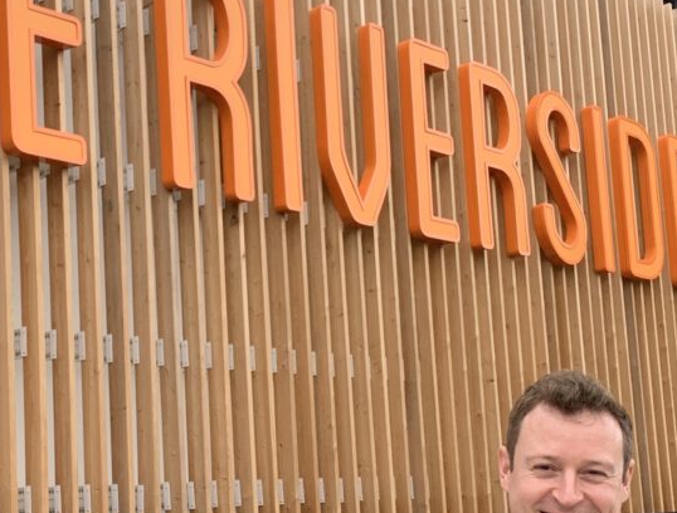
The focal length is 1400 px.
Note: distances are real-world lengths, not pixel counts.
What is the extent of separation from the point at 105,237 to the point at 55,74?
3.13ft

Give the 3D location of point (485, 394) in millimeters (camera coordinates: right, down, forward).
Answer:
(1073, 1012, 10427)

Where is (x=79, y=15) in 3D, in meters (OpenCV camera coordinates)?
(-1.45, -1.36, 7.80)

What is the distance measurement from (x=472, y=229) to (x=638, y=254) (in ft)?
8.48

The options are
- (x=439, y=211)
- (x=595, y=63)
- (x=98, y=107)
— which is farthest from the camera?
(x=595, y=63)

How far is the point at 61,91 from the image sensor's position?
7554 millimetres

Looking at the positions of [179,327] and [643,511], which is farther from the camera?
[643,511]

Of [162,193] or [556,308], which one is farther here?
[556,308]

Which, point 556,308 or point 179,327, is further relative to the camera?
point 556,308

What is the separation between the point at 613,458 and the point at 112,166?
559cm

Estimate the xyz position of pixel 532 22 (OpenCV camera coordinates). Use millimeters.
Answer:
(1647, -1994, 12021)

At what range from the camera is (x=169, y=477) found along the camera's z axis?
7.79m

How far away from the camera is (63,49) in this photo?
7.63 meters

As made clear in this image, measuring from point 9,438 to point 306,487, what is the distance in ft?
7.61

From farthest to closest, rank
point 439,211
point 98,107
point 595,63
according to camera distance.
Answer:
point 595,63
point 439,211
point 98,107

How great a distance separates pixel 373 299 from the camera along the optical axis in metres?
9.53

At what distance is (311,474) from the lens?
865 centimetres

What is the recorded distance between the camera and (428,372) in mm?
9903

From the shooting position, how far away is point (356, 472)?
9033 mm

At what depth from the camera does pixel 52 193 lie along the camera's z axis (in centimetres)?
746

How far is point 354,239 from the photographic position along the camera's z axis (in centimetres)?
945

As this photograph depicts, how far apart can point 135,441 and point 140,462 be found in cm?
12

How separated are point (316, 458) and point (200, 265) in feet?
4.82
